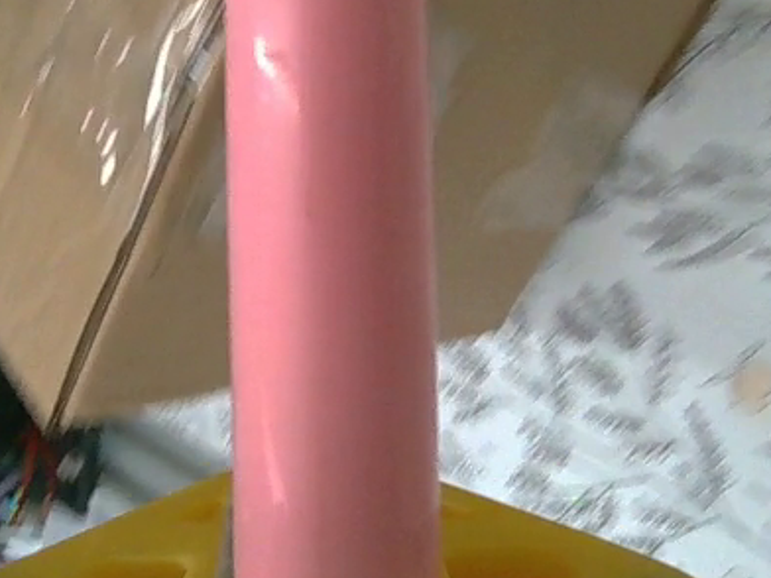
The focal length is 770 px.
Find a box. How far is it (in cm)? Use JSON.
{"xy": [69, 0], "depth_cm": 13.1}
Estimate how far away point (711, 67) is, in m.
0.216
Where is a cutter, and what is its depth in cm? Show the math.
Position in the image: (327, 173)
Opposite edges: (226, 216), (431, 212)
Apparent size = √((431 - 226)² + (216 - 212)²) = 205 px
Real size ≈ 1.3 cm
Depth = focal length · real size / apparent size = 770 · 1.3 / 205 = 4.9 cm
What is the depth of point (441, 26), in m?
0.141
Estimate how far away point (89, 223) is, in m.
0.126
